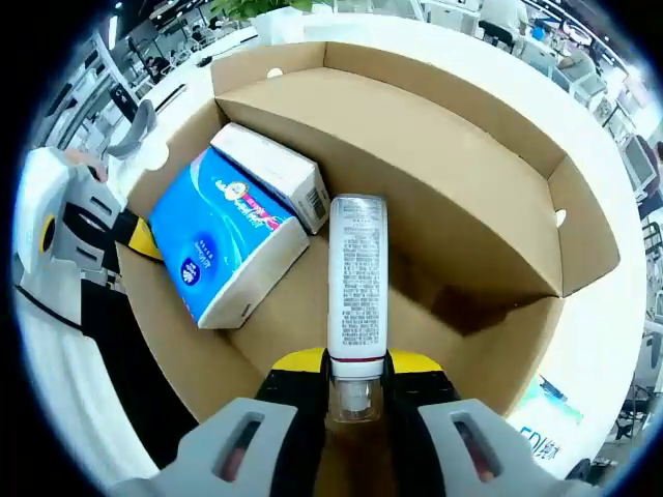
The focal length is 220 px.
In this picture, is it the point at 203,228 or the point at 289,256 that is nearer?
the point at 203,228

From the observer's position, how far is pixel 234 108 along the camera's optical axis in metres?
0.132

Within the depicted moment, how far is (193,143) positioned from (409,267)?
0.222m

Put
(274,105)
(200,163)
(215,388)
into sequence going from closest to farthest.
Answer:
(215,388) < (274,105) < (200,163)

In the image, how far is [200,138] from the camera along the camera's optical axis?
147 millimetres

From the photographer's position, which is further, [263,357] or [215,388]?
[263,357]

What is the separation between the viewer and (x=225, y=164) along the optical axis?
0.477 feet

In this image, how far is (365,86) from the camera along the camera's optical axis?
0.165 meters

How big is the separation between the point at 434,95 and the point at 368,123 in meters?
0.122

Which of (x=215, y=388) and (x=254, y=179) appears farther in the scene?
(x=254, y=179)

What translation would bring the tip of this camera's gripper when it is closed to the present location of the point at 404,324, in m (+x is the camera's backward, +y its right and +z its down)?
(-0.025, 0.030, -0.003)

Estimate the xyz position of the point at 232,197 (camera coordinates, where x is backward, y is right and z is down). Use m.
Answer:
(-0.129, -0.079, -0.038)

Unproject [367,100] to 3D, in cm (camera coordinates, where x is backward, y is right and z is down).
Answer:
(-14.0, 1.4, -12.0)

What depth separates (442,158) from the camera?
10.3 cm

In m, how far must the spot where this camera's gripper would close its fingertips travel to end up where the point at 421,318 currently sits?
0.050

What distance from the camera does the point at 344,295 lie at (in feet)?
0.324

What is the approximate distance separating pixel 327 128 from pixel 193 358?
0.510ft

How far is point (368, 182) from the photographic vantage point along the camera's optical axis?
114mm

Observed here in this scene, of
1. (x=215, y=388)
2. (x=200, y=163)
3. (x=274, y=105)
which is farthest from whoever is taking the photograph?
(x=200, y=163)

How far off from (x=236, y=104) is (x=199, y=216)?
3.70 inches

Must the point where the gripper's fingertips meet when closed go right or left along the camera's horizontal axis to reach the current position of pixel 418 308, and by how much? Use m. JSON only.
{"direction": "right", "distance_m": 0.040}

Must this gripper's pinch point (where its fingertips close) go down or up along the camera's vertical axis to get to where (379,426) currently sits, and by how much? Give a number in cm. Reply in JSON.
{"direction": "down", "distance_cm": 7.5}

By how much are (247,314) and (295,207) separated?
94 mm

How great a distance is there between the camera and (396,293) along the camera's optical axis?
16.0 centimetres

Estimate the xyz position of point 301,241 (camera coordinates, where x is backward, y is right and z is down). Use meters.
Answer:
(-0.159, -0.035, -0.009)

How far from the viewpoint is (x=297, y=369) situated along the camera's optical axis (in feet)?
0.261
